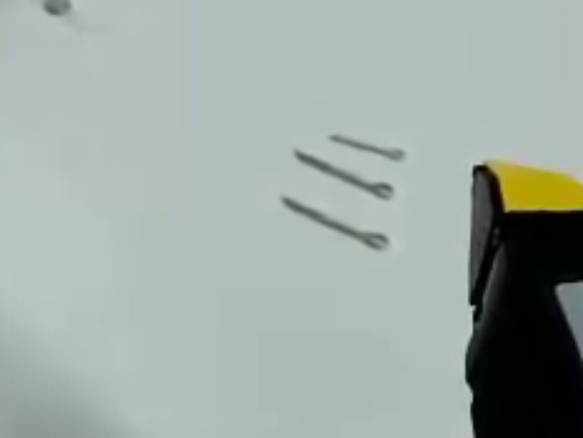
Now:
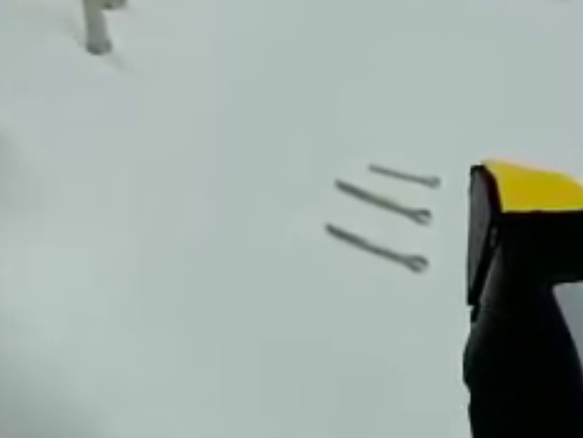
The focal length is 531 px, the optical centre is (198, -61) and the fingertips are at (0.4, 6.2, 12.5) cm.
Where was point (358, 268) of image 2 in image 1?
[319, 245]
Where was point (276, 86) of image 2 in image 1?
[238, 48]
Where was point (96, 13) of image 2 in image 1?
out of view
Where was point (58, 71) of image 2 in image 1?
[16, 33]
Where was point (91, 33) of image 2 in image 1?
out of view
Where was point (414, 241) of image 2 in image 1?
[373, 217]
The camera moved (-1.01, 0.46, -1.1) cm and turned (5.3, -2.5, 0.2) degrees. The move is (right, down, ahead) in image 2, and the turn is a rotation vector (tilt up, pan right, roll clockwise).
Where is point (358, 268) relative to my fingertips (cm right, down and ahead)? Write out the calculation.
In image 1: (319, 245)
Lens distortion: too large to triangulate
Depth ≈ 19.5 cm
Right of the camera ≈ 7.1 cm
Down from the camera ≈ 14.6 cm
Offset = (right, down, depth) - fingertips = (7.1, 14.6, 19.5) - (0.4, 6.2, 12.5) = (6.7, 8.4, 7.0) cm
Would the fingertips close on that exact spot? no
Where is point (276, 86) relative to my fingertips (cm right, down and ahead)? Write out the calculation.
In image 1: (238, 48)
Lens distortion: too large to triangulate
Depth ≈ 32.4 cm
Right of the camera ≈ 4.9 cm
Down from the camera ≈ 9.3 cm
Offset = (right, down, depth) - fingertips = (4.9, 9.3, 32.4) - (0.4, 6.2, 12.5) = (4.5, 3.1, 19.9) cm
Would the fingertips close on that exact spot? no
